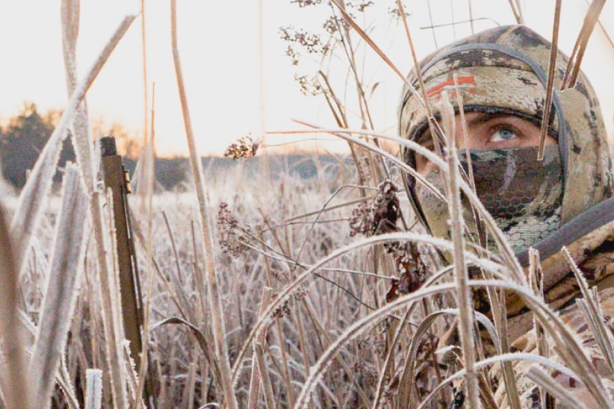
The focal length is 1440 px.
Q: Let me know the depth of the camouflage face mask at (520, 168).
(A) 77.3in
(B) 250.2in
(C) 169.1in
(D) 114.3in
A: A
